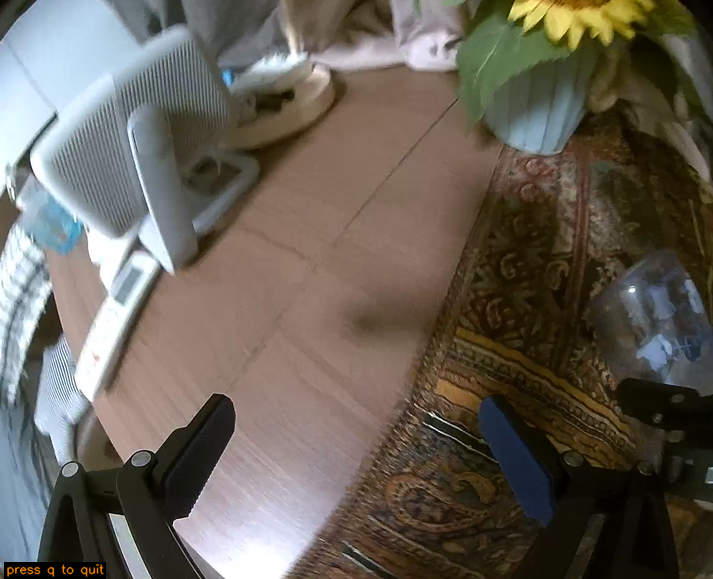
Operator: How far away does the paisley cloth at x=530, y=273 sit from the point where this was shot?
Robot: It's about 20.0 centimetres away.
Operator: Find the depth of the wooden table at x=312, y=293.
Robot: The camera is 22.0 centimetres from the wooden table at x=312, y=293.
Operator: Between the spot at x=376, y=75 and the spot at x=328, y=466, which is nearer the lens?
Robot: The closer one is the spot at x=328, y=466.
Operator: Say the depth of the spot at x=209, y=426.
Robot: It's 8.2 centimetres away.
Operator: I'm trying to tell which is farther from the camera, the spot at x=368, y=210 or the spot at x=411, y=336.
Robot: Looks like the spot at x=368, y=210.
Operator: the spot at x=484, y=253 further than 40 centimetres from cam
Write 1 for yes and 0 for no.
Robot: 0
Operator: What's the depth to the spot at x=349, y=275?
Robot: Depth: 22.2 centimetres.
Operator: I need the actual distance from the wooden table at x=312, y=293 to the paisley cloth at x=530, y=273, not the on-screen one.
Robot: I get 16.7 centimetres.
